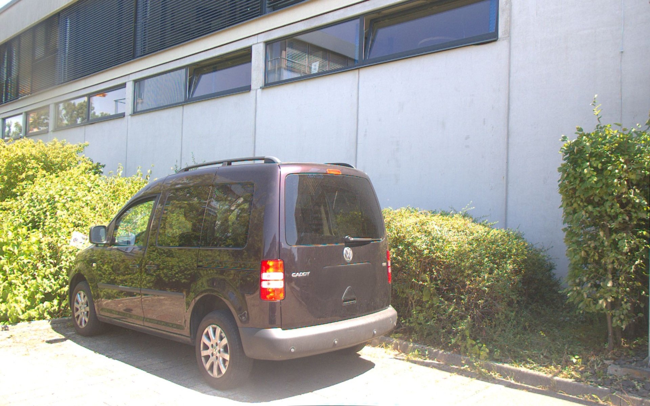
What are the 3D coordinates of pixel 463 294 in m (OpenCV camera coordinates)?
(1.41, 0.96, 5.81)

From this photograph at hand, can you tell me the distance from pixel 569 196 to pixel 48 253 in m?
6.43

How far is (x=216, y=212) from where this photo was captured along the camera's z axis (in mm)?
4919

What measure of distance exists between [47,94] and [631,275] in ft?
66.4

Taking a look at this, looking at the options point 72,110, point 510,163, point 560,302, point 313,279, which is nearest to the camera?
point 313,279

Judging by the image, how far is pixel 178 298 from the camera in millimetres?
4929

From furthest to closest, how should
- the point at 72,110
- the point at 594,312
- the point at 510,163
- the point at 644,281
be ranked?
the point at 72,110 → the point at 510,163 → the point at 594,312 → the point at 644,281

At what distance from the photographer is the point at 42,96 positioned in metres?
20.2

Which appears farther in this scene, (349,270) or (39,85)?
(39,85)

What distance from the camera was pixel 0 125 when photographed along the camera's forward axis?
927 inches

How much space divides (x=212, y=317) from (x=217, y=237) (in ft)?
2.20

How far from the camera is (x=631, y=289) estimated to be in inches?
202

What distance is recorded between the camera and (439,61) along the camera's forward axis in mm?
8769

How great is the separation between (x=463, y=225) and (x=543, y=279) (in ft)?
3.91

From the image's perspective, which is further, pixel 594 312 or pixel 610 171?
pixel 594 312

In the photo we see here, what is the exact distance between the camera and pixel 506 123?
313 inches

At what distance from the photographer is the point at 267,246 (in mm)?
4239

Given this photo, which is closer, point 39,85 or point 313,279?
point 313,279

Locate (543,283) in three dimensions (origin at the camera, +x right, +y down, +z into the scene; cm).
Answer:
(257, 97, 661)

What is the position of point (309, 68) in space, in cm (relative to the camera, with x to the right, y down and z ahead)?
(-44, -266, 1161)

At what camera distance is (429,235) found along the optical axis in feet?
19.5

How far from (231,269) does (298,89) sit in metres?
7.00

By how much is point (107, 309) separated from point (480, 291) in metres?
4.09
